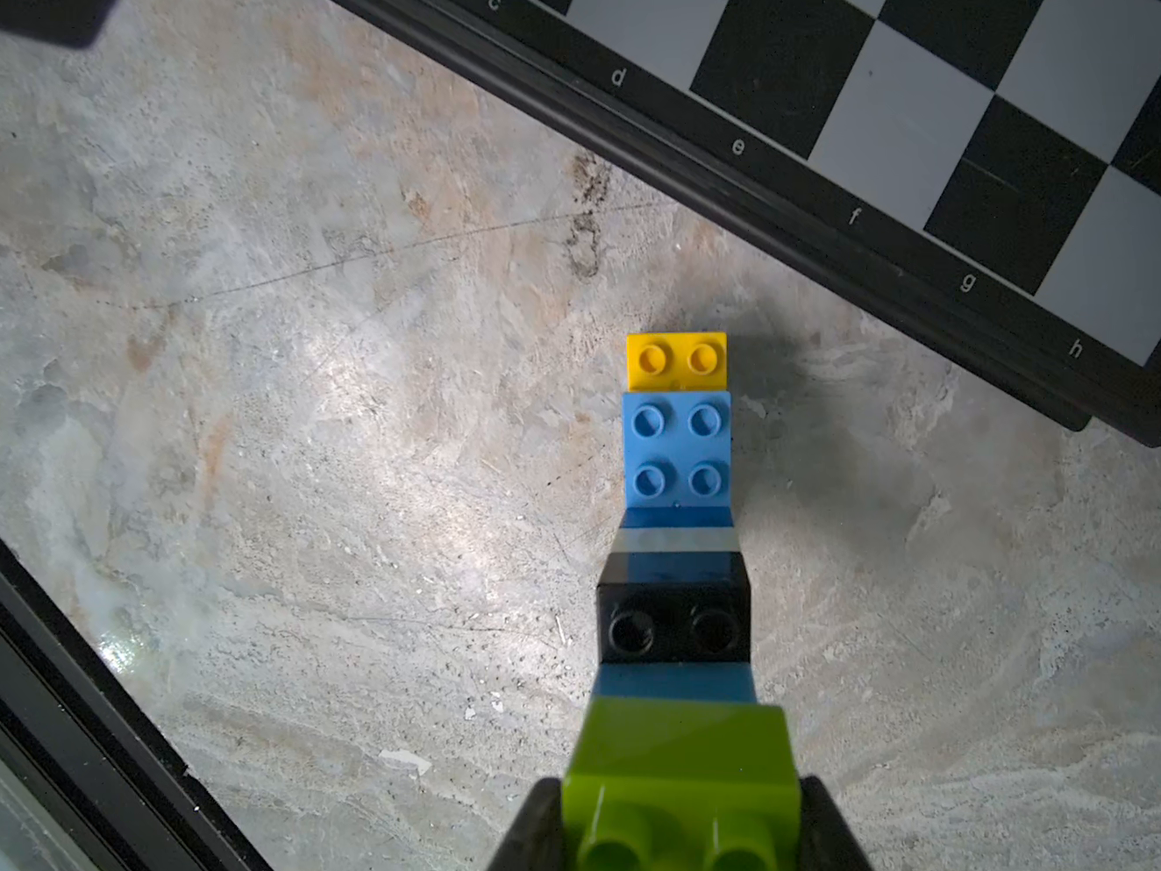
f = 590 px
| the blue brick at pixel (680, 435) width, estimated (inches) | 1.1 |
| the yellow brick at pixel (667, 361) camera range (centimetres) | 17.9 |
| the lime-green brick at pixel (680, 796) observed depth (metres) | 0.080 |
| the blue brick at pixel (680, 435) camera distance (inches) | 6.2 |
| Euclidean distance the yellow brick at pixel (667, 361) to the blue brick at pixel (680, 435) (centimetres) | 3.0 |
